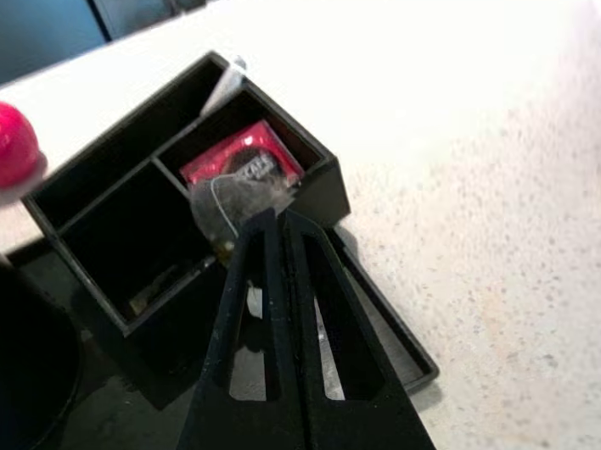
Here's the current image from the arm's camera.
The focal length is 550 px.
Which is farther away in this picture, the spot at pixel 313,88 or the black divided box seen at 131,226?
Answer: the spot at pixel 313,88
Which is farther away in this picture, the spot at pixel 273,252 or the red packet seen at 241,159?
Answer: the red packet seen at 241,159
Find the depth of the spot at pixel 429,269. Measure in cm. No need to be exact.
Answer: 38 cm
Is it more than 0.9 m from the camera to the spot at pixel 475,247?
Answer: nope
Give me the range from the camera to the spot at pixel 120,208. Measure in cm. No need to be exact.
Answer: 35 cm
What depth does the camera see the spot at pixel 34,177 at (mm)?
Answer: 475 mm
